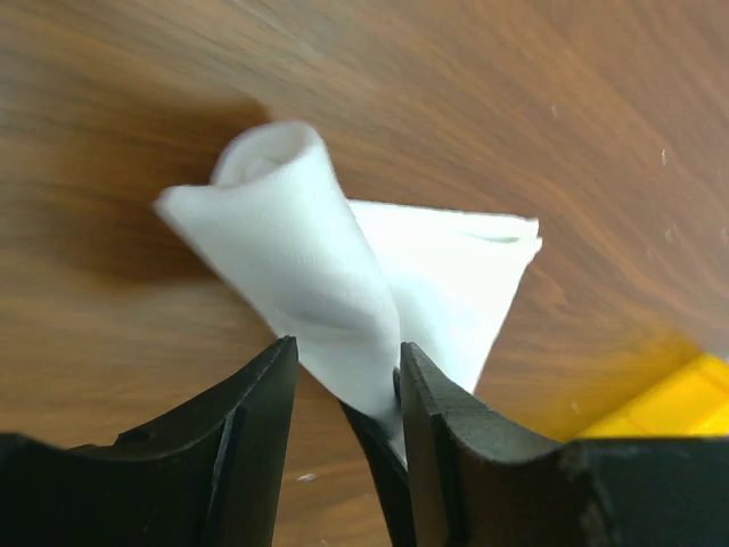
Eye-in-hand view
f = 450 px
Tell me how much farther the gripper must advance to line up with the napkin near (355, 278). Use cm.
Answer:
1.5
